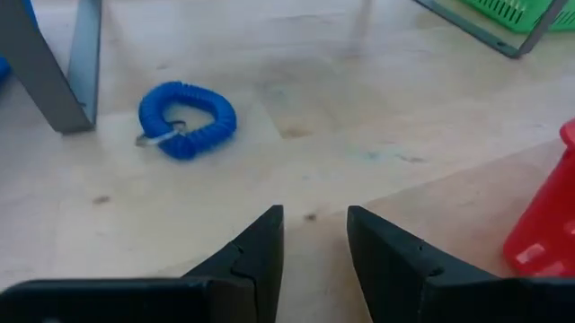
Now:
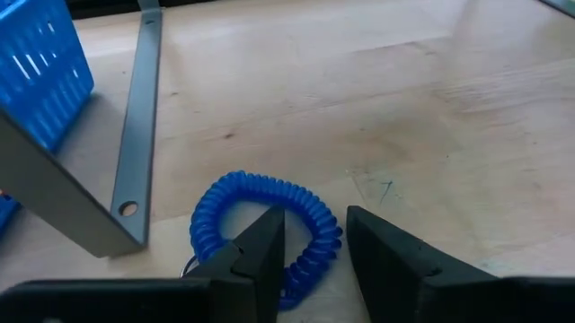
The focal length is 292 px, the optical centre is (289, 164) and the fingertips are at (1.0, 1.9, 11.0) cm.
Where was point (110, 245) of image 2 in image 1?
[67, 119]
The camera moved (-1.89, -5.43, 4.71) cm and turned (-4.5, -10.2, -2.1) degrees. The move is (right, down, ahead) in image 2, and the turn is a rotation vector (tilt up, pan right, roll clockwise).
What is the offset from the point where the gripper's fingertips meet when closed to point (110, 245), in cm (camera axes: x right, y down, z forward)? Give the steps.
In image 1: (67, 119)
Lens distortion: small
Corrected for the turn = (67, 119) rotated by (4.5, 10.2, 2.1) degrees = (139, 95)
Disparity in y = 95 - 245 = -150 px
Pixels from centre = 95 - 164 = -69 px
Depth = (focal length × move down - pixels from centre × move ahead) / disparity = (292 × (-5.43) - (-69) × 4.71) / (-150) = (-1585.56 - (-324.99)) / (-150) = -1260.57 / (-150) = 8.4 cm
Right of the camera = (x - centre x) × depth / focal length = (110 - 289) × 8.4 / 292 = -5.1 cm
Down from the camera = (y - centre y) × depth / focal length = (245 - 164) × 8.4 / 292 = 2.3 cm
From the fingertips = (right, down, depth) - fingertips = (-5.1, 2.3, 8.4) - (1.0, 1.9, 11.0) = (-6.1, 0.4, -2.6) cm
Is that point where the fingertips would close? no
